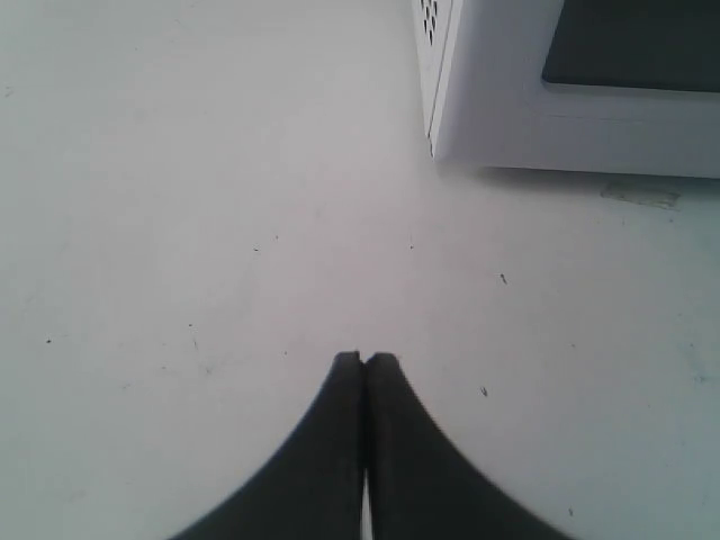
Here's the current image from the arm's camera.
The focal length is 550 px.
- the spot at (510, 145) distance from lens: 345 millimeters
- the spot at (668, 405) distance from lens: 257 millimeters
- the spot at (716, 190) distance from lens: 394 millimeters
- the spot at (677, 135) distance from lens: 342 millimeters
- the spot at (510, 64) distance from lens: 305 millimeters
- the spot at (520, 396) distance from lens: 256 millimeters
